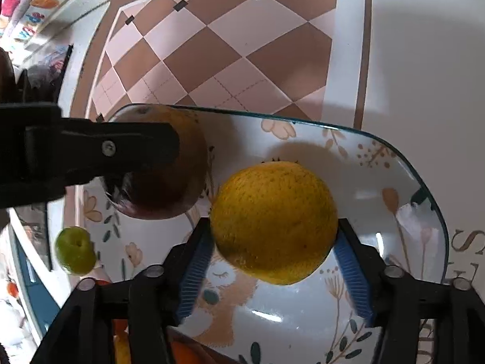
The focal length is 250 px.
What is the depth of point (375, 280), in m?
0.067
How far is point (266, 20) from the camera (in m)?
0.159
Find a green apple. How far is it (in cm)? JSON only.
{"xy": [73, 246], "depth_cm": 17.7}
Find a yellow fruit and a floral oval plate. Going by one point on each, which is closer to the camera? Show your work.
Yellow fruit: pixel (273, 215), depth ≈ 8.8 cm
Floral oval plate: pixel (302, 331), depth ≈ 13.0 cm
Compare the depths: 8.8 < 13.0
Closer to the camera: yellow fruit
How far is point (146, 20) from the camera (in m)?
0.205
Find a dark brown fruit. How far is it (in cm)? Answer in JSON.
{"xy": [162, 192], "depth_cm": 10.9}
